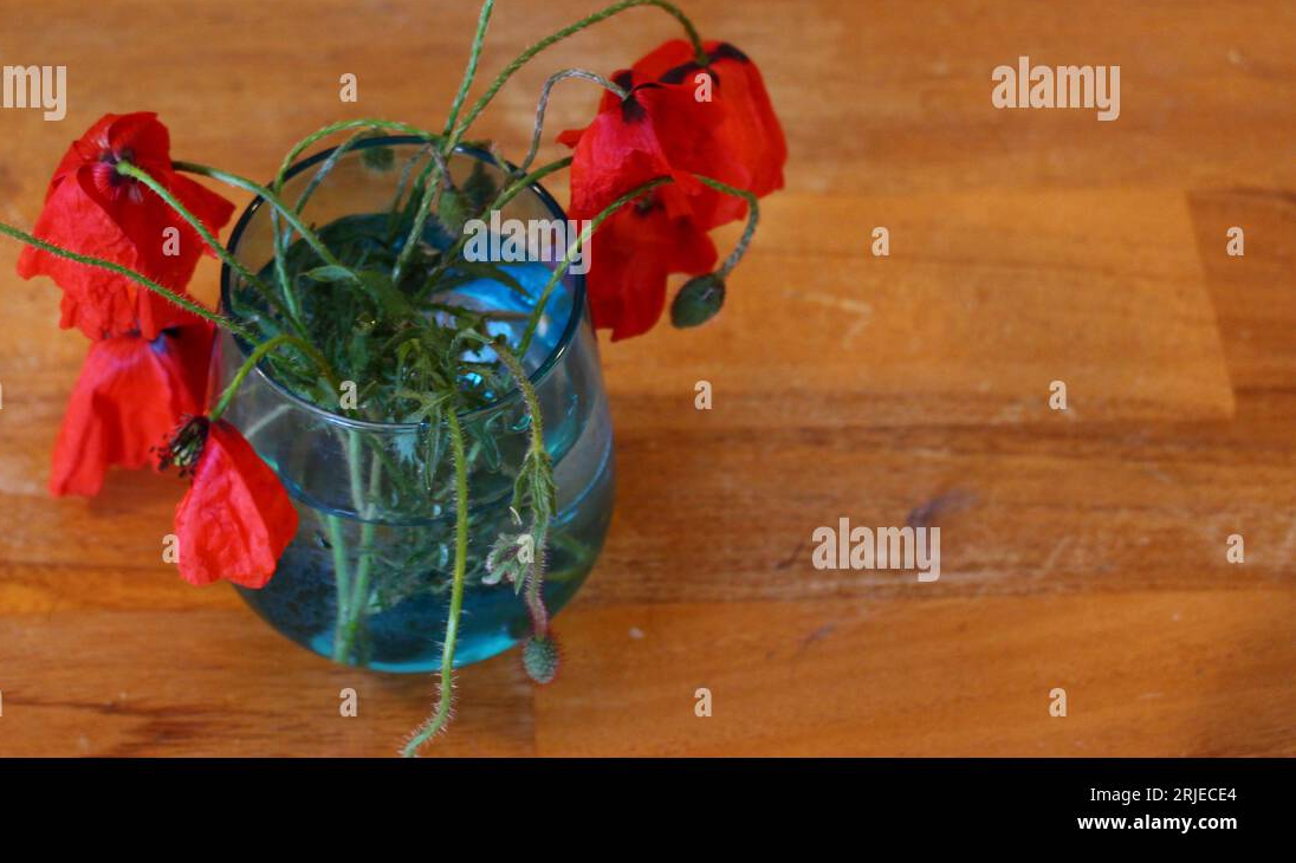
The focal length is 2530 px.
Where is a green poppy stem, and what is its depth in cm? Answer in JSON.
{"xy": [40, 245], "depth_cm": 50.3}
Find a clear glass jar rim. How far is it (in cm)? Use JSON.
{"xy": [409, 427], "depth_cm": 53.2}
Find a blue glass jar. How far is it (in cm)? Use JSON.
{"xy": [408, 469], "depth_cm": 55.4}
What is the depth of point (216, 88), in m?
0.742
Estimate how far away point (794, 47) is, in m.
0.758
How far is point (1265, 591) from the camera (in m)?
0.654
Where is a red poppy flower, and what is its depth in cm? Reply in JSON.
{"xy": [121, 228], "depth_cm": 53.0}
